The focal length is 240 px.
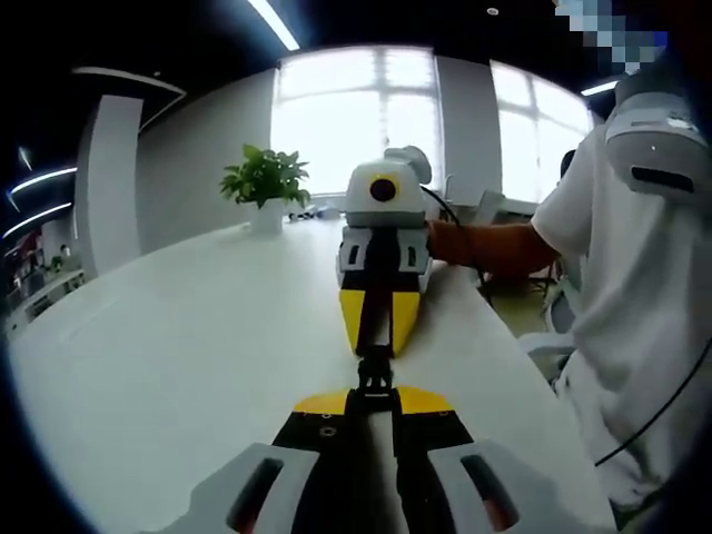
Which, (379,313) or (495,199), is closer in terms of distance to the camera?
(379,313)

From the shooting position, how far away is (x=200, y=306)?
0.803 ft

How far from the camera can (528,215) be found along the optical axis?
202.2 centimetres

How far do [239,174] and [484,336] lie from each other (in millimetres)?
937

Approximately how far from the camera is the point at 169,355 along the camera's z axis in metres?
0.150

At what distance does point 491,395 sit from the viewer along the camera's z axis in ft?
0.393

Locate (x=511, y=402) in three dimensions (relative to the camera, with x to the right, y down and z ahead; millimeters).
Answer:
(90, 76, 111)

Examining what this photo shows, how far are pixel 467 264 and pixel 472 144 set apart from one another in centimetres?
220.9

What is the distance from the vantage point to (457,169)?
6.437 feet

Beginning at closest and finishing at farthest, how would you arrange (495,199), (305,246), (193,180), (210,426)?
(210,426) < (305,246) < (495,199) < (193,180)

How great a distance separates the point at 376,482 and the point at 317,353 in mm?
111

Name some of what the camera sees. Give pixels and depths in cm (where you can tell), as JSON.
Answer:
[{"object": "white shirt", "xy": [634, 334]}, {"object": "white table", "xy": [167, 356]}, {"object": "buckle", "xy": [375, 373], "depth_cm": 14.2}, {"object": "windows", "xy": [356, 122]}]

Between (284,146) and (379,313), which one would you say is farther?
(284,146)

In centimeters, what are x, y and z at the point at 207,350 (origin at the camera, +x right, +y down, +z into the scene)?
(-13.8, 6.2, 16.5)

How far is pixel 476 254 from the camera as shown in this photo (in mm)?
319

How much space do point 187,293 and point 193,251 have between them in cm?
43.4

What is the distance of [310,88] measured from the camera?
1.815 meters

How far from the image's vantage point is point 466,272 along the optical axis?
0.337 metres
